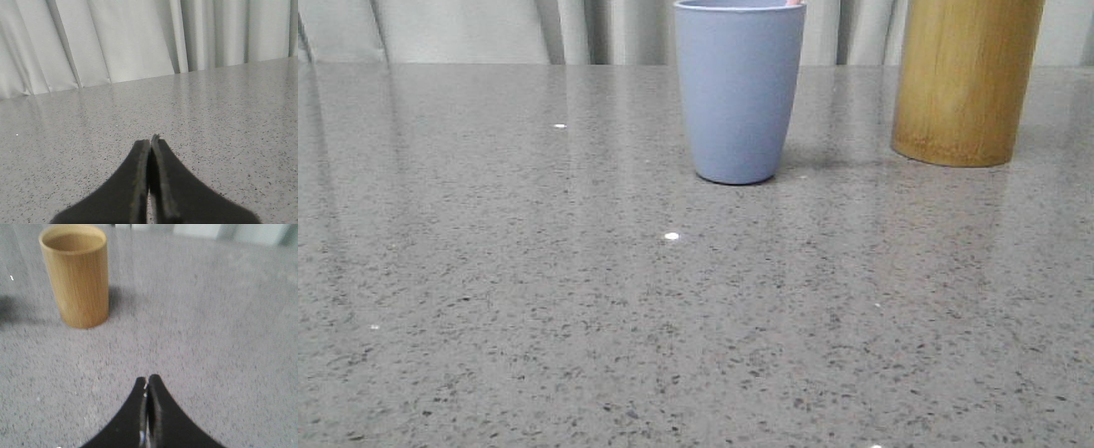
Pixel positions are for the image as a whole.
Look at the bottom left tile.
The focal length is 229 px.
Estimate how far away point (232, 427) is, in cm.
27.8
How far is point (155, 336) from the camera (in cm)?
36.7
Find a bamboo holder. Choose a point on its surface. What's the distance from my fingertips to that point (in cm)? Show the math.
Where the fingertips would meet: pixel (153, 393), depth ≈ 11.7 cm
Bamboo holder: pixel (77, 275), depth ≈ 28.9 cm
Ahead = object depth − fingertip depth = 28.9 − 11.7 = 17.2 cm
Right of the fingertips ≈ -9.1 cm
Down from the fingertips ≈ -10.0 cm
Straight-line distance = √(ahead² + right² + down²) = √(17.2² + (-9.1)² + (-10.0)²) = 21.9 cm
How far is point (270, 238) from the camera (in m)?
0.643
